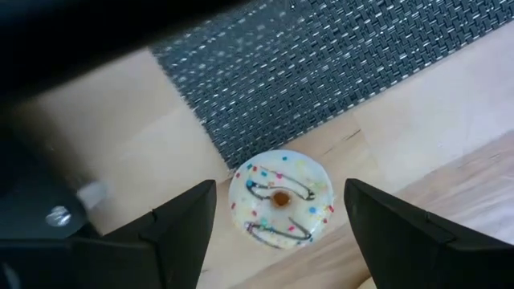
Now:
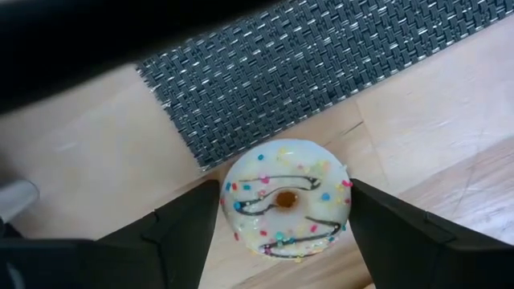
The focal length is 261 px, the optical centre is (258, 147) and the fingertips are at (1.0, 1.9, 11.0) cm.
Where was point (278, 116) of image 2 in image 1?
[290, 128]
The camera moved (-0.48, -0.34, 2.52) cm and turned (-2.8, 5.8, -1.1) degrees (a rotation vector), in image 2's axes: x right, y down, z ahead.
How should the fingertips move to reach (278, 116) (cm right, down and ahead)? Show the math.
Match in image 1: (290, 128)
Lens distortion: small
With the camera's turn undone = (290, 128) rotated by (2.8, -5.8, 1.1) degrees = (264, 116)
Shift in x = 264 − 278 = -14 px
Pixels from centre = 264 − 258 = 6 px
Depth = (focal length × move right − pixels from centre × move ahead) / shift = (261 × (-0.48) − 6 × 2.52) / (-14) = (-125.28 − 15.12) / (-14) = -140.4 / (-14) = 10.0 cm
Right of the camera = (x − centre x) × depth / focal length = (278 − 258) × 10.0 / 261 = 0.8 cm
Down from the camera = (y − centre y) × depth / focal length = (116 − 147) × 10.0 / 261 = -1.2 cm
Offset = (right, down, depth) − fingertips = (0.8, -1.2, 10.0) − (1.0, 1.9, 11.0) = (-0.2, -3.1, -1.0) cm
If I closed now, would that point be between the fingertips? no
